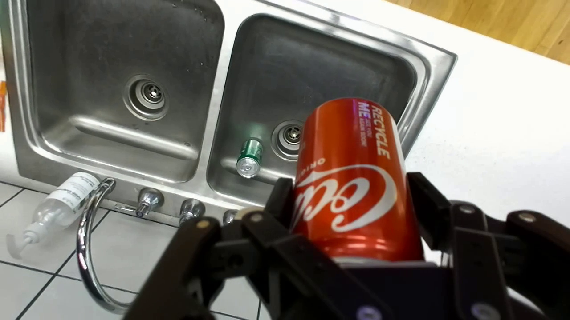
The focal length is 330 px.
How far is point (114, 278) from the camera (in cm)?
66.7
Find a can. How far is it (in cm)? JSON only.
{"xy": [347, 178], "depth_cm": 13.8}
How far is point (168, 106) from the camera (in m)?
0.815
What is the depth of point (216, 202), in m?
0.781
